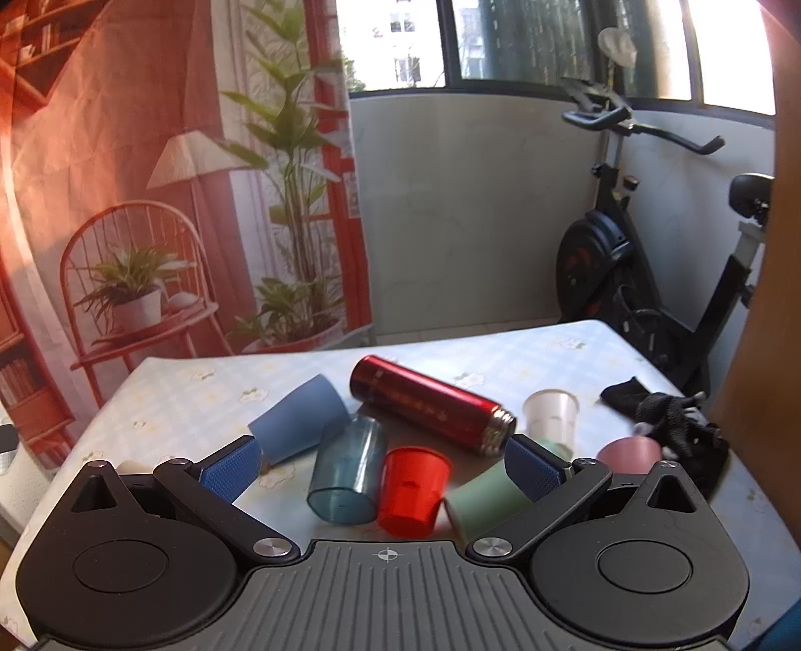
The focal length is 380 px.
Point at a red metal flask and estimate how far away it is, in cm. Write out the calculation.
Position in the image: (431, 403)
Edge pixels: (421, 428), (442, 381)
Size in the image = sqrt((442 - 421)^2 + (428 - 381)^2) = 51 px
True size ≈ 5.7 cm
Distance = focal length * true size / size in the image = 380 * 5.7 / 51 = 42.5 cm
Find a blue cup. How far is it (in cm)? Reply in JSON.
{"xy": [298, 418], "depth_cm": 39.4}
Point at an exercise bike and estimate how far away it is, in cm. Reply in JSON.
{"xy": [646, 280], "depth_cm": 87.2}
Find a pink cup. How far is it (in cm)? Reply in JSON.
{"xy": [629, 453], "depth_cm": 27.6}
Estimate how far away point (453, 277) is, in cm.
151.5
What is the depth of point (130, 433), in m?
0.457
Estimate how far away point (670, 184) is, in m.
0.909
